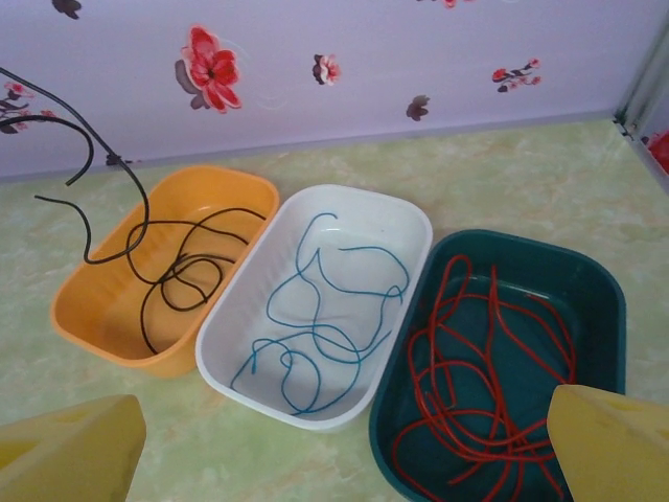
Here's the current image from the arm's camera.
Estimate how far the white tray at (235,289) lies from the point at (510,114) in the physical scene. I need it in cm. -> 48.4 cm
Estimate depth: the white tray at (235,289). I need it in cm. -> 38.7 cm
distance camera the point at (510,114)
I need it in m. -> 0.608 m
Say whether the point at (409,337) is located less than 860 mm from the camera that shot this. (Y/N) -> Y
